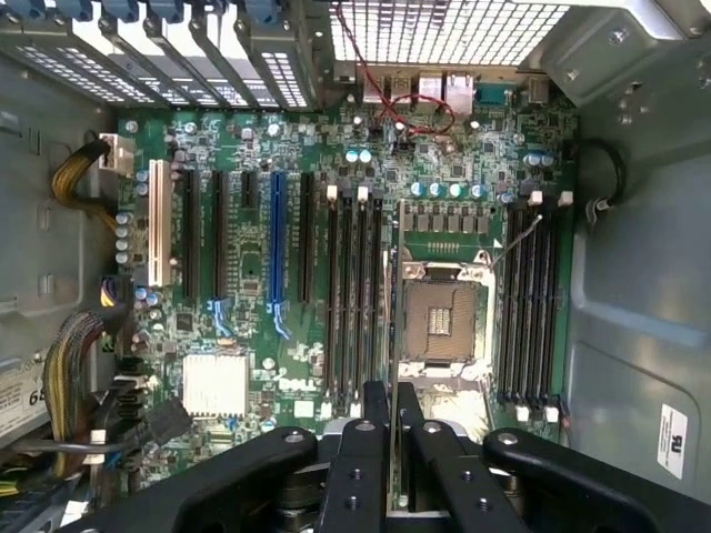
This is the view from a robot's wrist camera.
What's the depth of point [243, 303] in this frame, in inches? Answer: ~12 in
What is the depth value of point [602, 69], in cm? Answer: ~21 cm
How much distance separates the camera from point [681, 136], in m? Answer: ~0.20 m
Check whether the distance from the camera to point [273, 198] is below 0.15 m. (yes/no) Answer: No
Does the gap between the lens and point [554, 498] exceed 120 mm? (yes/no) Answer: No
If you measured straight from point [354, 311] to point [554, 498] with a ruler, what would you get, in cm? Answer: ~22 cm
